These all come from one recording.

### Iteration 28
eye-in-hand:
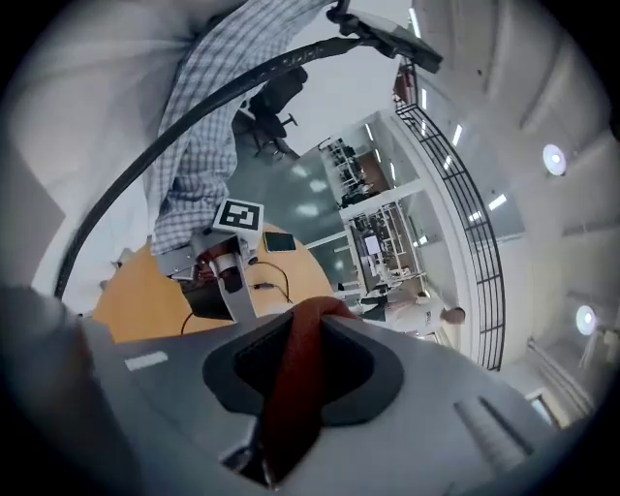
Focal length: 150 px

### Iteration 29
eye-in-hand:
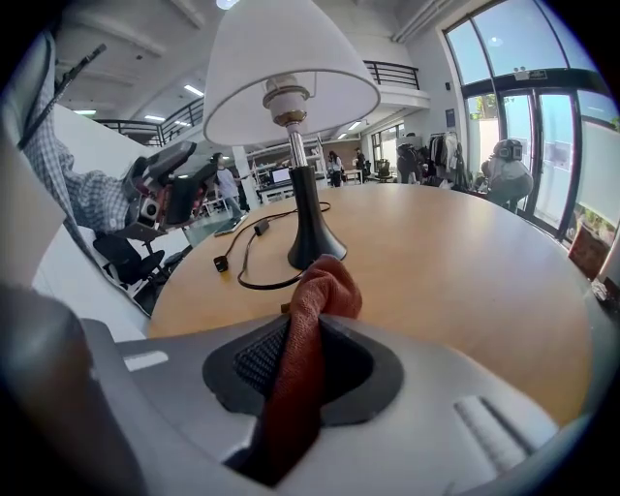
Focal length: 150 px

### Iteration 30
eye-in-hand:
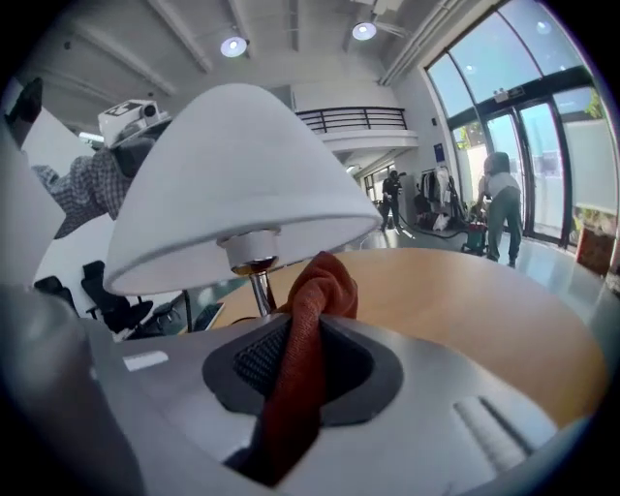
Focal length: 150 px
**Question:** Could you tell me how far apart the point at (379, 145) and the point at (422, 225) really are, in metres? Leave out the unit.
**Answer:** 2.29

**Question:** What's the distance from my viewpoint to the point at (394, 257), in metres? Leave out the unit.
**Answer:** 0.52

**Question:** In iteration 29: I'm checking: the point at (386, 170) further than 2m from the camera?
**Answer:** yep

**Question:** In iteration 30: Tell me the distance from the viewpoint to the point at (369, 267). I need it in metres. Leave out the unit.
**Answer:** 0.49

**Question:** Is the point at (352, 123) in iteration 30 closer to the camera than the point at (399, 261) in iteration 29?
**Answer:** nope

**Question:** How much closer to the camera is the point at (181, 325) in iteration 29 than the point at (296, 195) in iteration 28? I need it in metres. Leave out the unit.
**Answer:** 2.17

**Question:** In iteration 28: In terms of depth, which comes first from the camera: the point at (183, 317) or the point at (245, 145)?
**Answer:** point at (183, 317)

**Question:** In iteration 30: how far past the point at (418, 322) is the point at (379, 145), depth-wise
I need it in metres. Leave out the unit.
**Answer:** 2.81

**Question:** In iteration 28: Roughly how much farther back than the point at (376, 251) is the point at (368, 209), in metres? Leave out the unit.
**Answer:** 1.64

